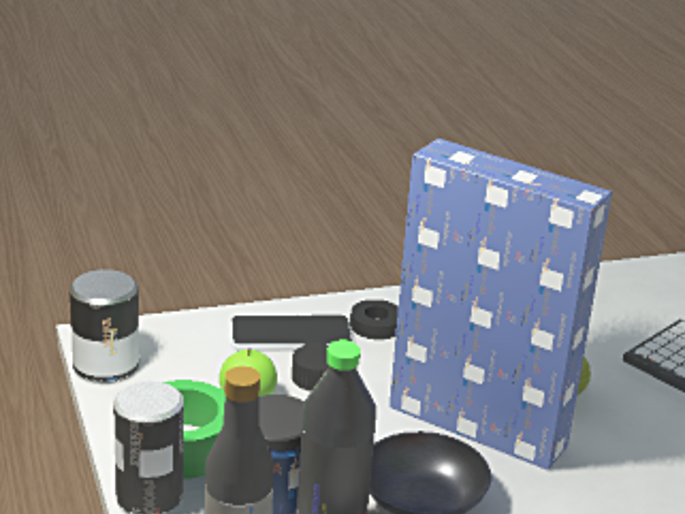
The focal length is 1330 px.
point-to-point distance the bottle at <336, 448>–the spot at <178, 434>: 0.17 m
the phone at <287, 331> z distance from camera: 1.63 m
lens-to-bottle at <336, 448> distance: 1.23 m
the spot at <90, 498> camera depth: 2.31 m
